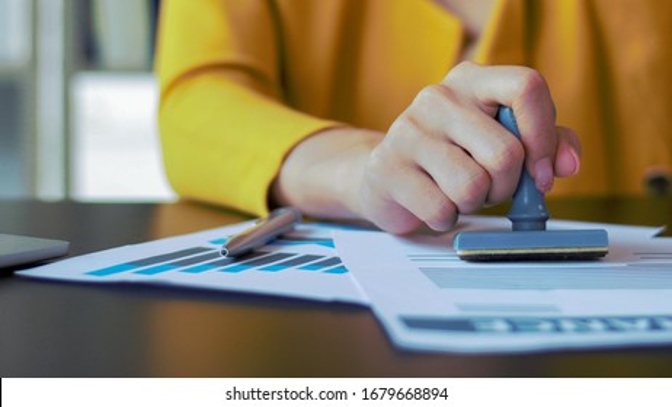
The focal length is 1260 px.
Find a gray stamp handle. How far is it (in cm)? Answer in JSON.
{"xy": [525, 189], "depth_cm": 74.0}
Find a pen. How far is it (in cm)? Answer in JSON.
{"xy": [262, 231], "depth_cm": 78.5}
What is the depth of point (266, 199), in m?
1.015
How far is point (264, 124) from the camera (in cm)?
105.3
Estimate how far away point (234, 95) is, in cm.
112.5
